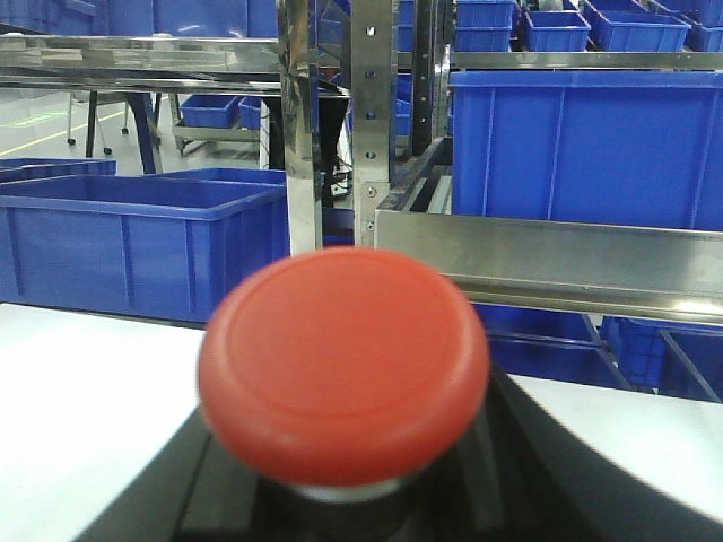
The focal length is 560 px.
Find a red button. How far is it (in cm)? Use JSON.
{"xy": [345, 361], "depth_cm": 7.4}
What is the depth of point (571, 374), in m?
1.164
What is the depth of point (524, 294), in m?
0.607
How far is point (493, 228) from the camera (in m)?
0.583
